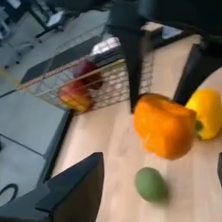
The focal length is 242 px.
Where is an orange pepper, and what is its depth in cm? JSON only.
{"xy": [162, 127], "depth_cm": 13.7}
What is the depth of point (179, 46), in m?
0.621
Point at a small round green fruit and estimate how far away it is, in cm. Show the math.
Position in the image: (151, 184)
Edge pixels: (142, 168), (158, 201)
Apparent size = √((158 − 142)² + (201 − 168)²) = 37 px
Real size ≈ 5.6 cm
Depth = focal length × real size / apparent size = 242 × 5.6 / 37 = 36.6 cm
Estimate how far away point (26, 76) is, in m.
3.907
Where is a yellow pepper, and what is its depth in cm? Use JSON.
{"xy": [208, 112], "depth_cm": 36.9}
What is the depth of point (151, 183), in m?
0.371
